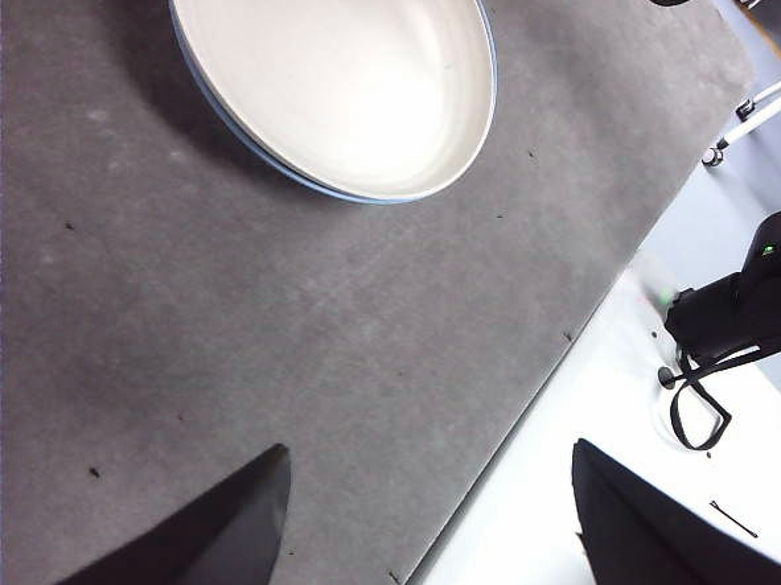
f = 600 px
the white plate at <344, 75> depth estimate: 40.0 centimeters
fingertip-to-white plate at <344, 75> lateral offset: 6.0 centimeters left
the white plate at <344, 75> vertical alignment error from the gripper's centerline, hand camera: 8.0 centimeters up
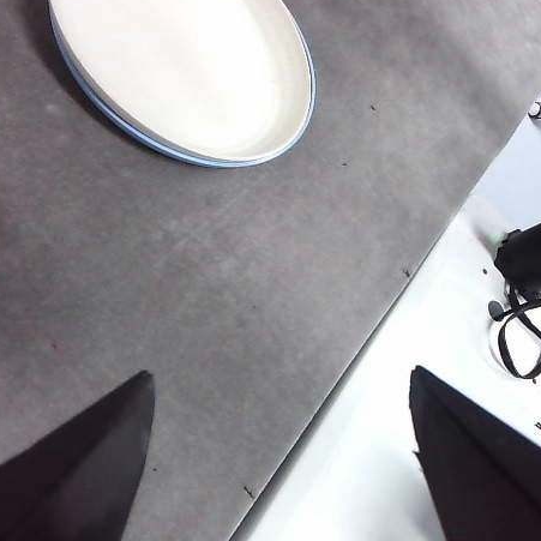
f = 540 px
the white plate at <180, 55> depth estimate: 40.5 centimeters
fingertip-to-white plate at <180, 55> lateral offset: 7.8 centimeters left
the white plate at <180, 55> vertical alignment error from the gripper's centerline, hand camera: 6.7 centimeters up
